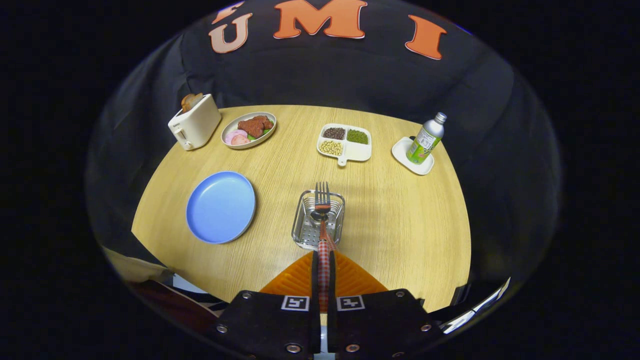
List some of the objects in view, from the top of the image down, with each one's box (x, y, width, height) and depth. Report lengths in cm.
green bottle: [406, 112, 40, 52], 29.7 cm
brown meat: [238, 119, 26, 19], 45.9 cm
white divided tray: [316, 124, 56, 42], 41.7 cm
white divided tray: [392, 137, 42, 38], 42.8 cm
blue plate: [186, 172, 70, 72], 33.1 cm

